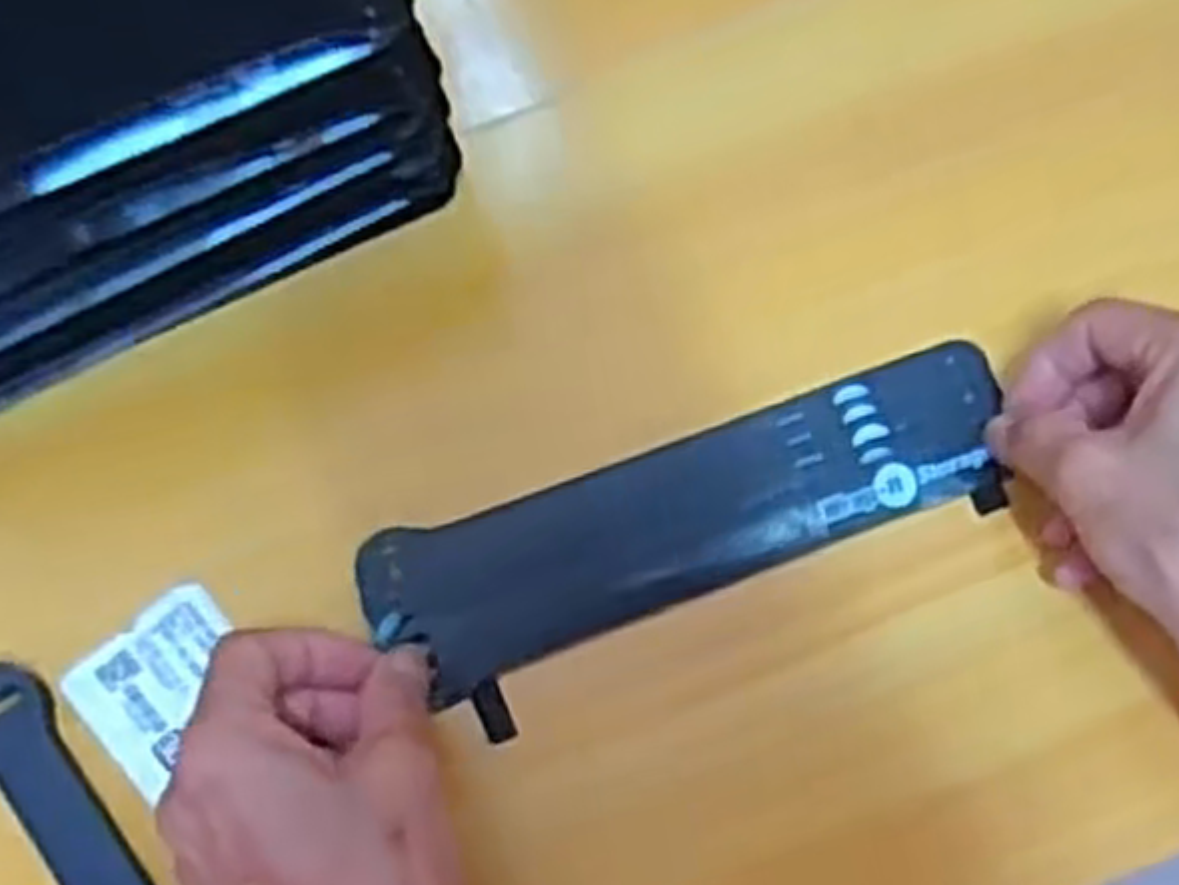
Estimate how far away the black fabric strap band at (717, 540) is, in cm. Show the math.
Edges: (364, 618), (1001, 404)
True size ≈ 20.3 cm
Size in pixels = √((1001 - 364)² + (618 - 404)²) = 672 px
Focal length ≈ 1480 px
Distance = focal length × true size / size in pixels = 1480 × 20.3 / 672 = 44.7 cm
